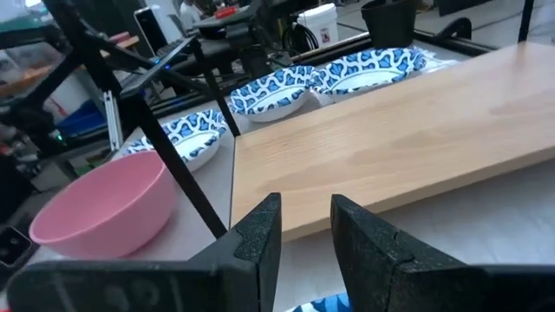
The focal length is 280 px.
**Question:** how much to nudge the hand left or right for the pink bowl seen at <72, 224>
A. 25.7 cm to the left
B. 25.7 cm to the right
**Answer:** A

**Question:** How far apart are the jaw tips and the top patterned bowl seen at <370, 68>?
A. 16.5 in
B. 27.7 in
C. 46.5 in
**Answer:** A

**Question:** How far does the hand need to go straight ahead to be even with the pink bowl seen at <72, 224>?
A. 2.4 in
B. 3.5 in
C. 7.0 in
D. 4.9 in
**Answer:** C

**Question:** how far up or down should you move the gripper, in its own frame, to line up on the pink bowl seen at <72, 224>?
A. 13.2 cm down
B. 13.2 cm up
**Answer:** A

